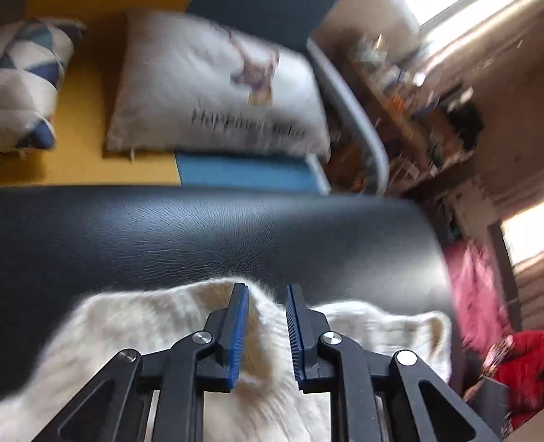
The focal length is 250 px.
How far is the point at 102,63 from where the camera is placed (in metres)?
0.35

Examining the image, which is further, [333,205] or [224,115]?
[224,115]

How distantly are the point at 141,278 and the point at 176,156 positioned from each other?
0.34 metres

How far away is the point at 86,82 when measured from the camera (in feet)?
1.06

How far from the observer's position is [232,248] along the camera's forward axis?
0.18 meters

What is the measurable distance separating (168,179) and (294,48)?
54.4cm

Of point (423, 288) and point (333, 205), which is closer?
point (333, 205)

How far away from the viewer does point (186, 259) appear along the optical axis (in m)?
0.15

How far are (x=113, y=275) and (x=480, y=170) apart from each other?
3.17m

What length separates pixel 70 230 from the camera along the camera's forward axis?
0.11 metres

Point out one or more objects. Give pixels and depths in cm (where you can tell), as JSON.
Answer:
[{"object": "cluttered shelf", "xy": [414, 104], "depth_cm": 113.0}, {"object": "triangle-pattern cushion", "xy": [11, 84]}]

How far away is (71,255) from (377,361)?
0.16 meters

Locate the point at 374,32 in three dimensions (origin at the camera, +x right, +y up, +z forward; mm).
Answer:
(513, 942, 898)

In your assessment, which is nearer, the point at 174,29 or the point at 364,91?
the point at 174,29

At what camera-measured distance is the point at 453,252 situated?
6.022ft

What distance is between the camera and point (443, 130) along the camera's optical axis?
1.61m

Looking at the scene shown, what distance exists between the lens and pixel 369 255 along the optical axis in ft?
0.95

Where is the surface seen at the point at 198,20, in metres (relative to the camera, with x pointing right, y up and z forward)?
(-0.151, 0.414, 0.373)
